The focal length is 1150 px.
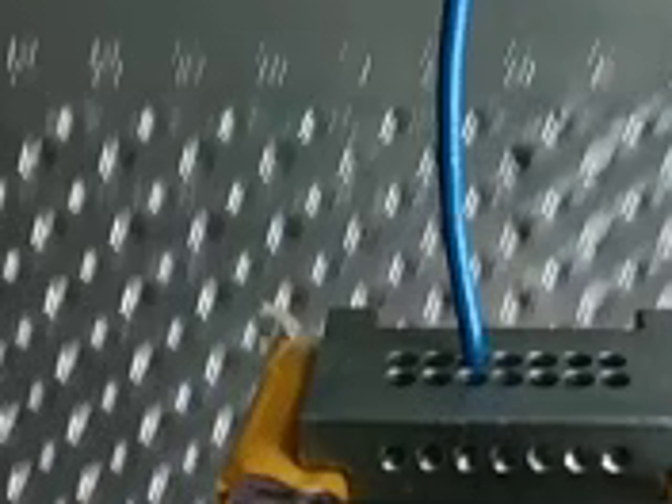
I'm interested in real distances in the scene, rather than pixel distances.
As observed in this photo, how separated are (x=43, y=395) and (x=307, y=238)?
0.089 meters

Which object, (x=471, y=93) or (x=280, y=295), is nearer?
(x=471, y=93)

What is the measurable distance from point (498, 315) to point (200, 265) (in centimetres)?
7.8

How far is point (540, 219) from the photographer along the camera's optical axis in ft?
0.932

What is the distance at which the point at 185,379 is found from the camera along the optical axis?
32.0cm

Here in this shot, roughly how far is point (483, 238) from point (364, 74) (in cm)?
5.1

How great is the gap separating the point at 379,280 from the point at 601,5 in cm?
9.0

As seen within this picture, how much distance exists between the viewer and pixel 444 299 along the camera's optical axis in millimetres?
302

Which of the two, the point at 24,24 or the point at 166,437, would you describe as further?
the point at 166,437

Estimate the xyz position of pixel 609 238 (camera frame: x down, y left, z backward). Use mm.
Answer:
(-3, -68, -283)

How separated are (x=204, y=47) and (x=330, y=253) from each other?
6.0 cm

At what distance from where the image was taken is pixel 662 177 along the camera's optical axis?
0.274m

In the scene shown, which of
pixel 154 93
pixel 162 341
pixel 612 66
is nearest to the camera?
pixel 612 66

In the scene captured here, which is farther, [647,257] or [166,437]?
[166,437]

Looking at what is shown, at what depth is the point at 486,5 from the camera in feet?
0.864

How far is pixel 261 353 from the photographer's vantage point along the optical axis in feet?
1.027

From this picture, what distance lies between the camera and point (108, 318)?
316mm

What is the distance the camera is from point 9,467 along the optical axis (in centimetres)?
34.1

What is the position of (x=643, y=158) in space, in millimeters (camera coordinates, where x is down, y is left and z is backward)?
(-23, -75, -273)

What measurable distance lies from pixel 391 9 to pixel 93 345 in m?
0.123

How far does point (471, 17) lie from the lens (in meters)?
0.265

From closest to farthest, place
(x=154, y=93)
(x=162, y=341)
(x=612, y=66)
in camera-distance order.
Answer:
(x=612, y=66) < (x=154, y=93) < (x=162, y=341)

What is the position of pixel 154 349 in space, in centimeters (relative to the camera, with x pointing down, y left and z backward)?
(2.6, 4.8, -31.8)
